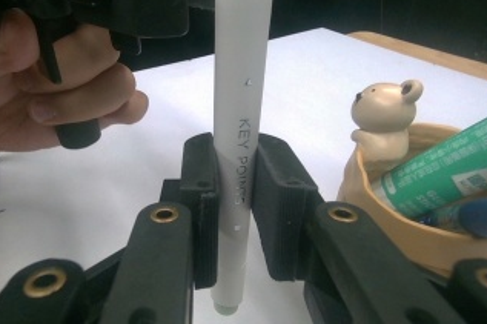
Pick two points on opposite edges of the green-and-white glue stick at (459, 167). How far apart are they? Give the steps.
True size ≈ 2.3 cm
Edges: (445, 141), (473, 192)
Apparent size = √((473 − 445)² + (192 − 141)²) = 58 px
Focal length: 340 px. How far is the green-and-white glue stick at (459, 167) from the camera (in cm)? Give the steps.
Distance = focal length × true size / apparent size = 340 × 2.3 / 58 = 13.5 cm
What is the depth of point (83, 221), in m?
0.231
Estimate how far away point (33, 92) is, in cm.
16.4
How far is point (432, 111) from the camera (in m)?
0.324
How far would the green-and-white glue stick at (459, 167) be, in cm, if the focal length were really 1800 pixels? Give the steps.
Distance = focal length × true size / apparent size = 1800 × 2.3 / 58 = 71.4 cm
